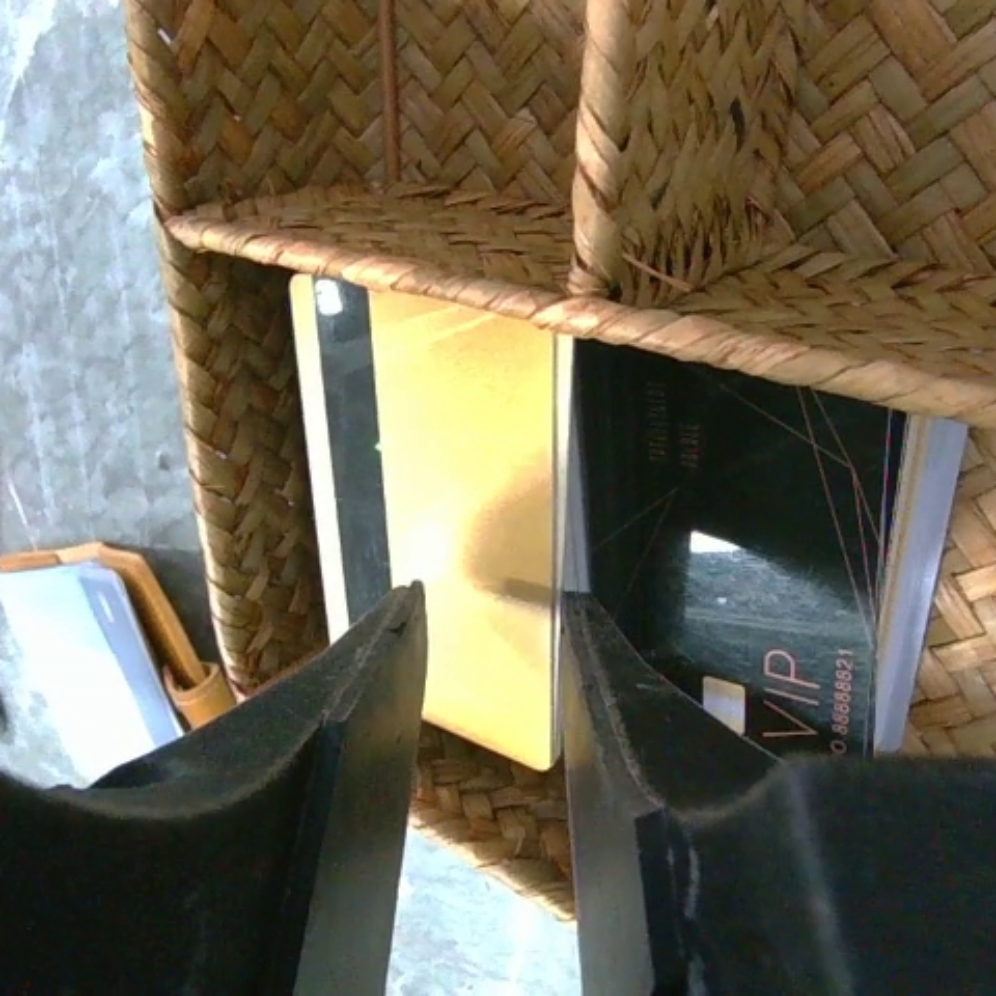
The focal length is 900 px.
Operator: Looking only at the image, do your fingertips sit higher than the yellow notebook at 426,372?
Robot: No.
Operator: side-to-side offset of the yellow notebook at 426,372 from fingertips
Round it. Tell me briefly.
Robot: 1 cm left, more or less.
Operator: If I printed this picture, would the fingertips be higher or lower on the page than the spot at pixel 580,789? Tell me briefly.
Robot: In the picture, the fingertips appear higher than the spot at pixel 580,789.
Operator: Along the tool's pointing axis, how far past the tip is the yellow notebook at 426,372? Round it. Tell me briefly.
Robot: 3 cm.
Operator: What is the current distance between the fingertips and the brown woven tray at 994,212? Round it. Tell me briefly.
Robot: That's about 10 cm.
